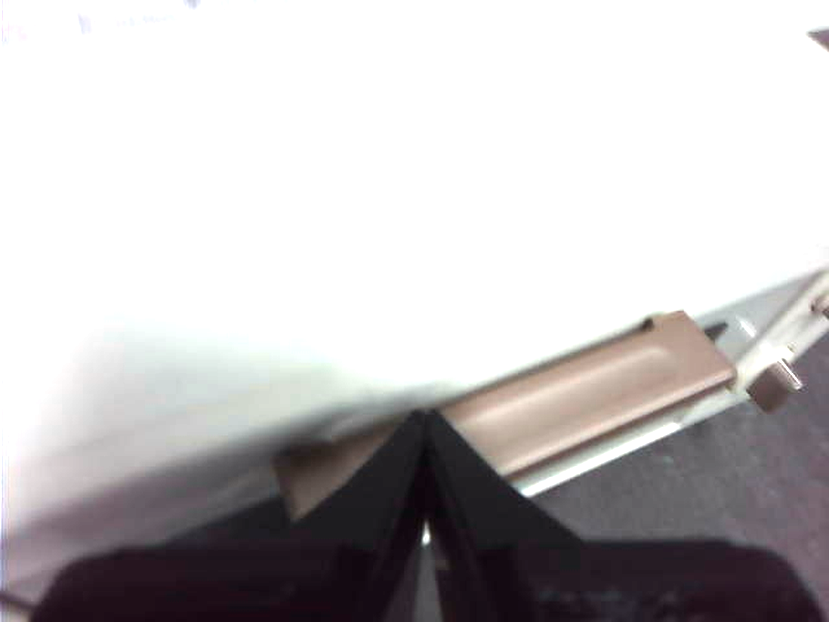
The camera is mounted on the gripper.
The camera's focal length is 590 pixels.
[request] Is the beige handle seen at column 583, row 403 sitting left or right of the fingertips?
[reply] Right.
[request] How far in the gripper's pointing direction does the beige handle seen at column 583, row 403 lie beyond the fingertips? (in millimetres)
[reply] 45 millimeters.
